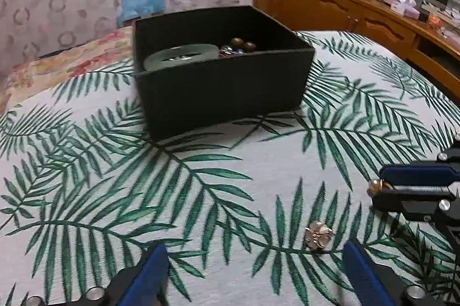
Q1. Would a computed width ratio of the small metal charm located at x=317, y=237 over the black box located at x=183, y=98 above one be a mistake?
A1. Yes

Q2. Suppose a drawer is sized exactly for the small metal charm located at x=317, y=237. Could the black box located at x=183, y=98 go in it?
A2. No

